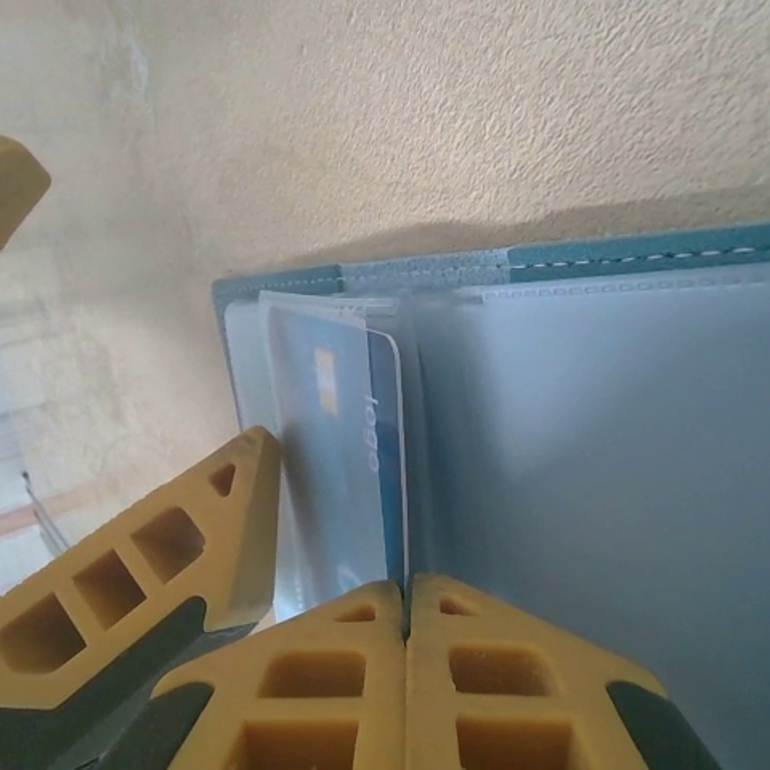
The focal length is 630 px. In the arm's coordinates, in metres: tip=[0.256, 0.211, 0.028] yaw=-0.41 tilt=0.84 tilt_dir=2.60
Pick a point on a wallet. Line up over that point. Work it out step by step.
Wallet: at (652, 437)
Going straight down, the gripper lands at: (478, 567)
Offset right in the picture: about 0.026 m
Offset up in the picture: about 0.033 m
Picture right, in the arm's axes = (cos(yaw), sin(yaw)) = (cos(-0.41), sin(-0.41)) = (0.917, -0.399)
Picture up, in the arm's axes = (-sin(yaw), cos(yaw)) = (0.399, 0.917)
Move = offset right * picture right + offset up * picture up = 0.026 * (0.917, -0.399) + 0.033 * (0.399, 0.917) = (0.037, 0.020) m
Target = tip + move = (0.256, 0.211) + (0.037, 0.020) = (0.293, 0.231) m
Length of the move = sqrt(0.037^2 + 0.020^2) = 0.042 m
Lined up already (within 0.02 m)? 0.042 >= 0.02, so no
